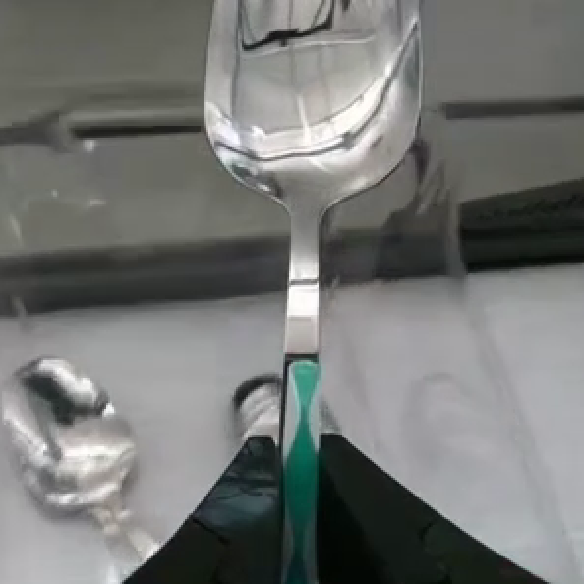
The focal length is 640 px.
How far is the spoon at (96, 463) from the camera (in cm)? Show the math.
Physical span ≈ 4.1 cm
Opposite edges: (27, 486), (137, 450)
Span in the image = √((137 - 27)² + (486 - 450)²) = 116 px
Distance = focal length × physical span / span in the image = 640 × 4.1 / 116 = 22.6 cm
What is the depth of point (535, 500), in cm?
24.9
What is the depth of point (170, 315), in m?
0.28
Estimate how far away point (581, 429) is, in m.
0.27
